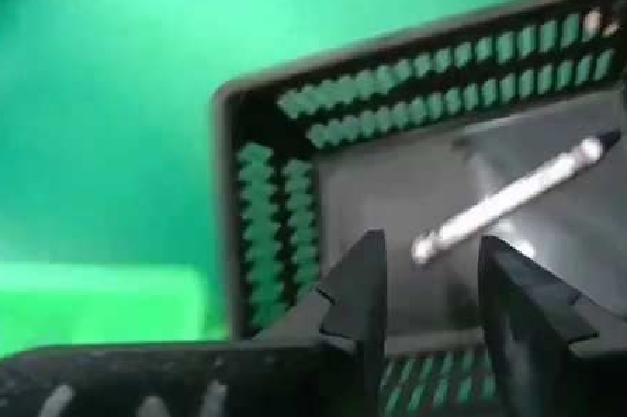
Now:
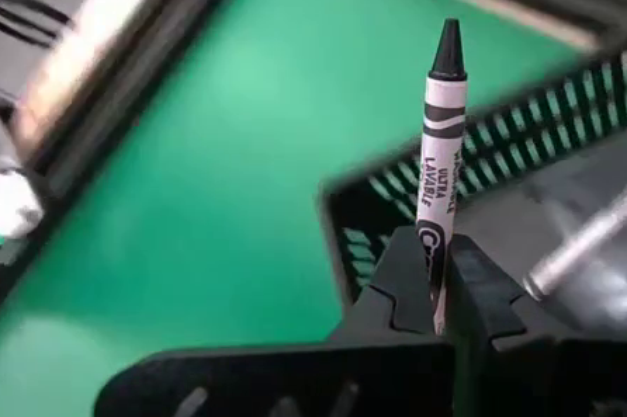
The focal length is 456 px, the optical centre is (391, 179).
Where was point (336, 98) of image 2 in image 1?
out of view
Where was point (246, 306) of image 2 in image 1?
[123, 208]
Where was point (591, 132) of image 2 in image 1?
[537, 89]
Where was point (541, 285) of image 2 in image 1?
[445, 240]
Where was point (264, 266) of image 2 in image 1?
[151, 166]
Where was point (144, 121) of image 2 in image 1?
out of view
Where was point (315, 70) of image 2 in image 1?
out of view
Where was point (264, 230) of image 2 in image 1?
[157, 126]
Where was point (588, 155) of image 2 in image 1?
[523, 113]
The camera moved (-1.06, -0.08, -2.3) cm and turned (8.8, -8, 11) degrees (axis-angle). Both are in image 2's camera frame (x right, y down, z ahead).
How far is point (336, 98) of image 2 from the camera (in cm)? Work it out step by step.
Same point in image 1: out of view, so can't triangulate
Estimated depth ~ 26.6 cm
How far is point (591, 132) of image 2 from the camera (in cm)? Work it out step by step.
Same point in image 1: (537, 89)
Lens distortion: small
With the camera's turn undone = (537, 89) rotated by (-8.8, 8, -11) degrees = (592, 124)
Parallax in y = 124 - 132 = -8 px, too small to triangulate
Estimated depth ~ 18.9 cm
